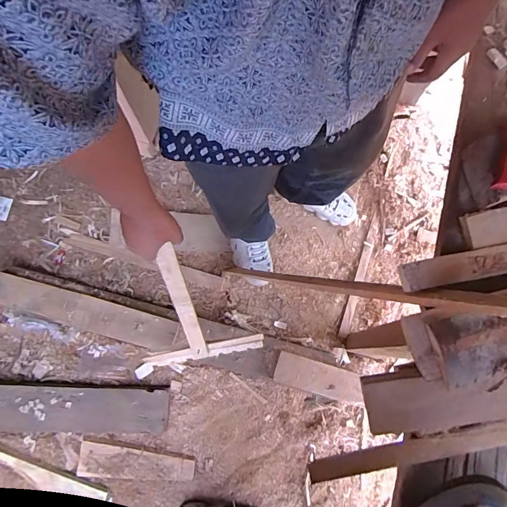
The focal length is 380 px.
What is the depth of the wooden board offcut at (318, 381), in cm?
107.5
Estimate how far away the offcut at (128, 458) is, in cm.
110.4
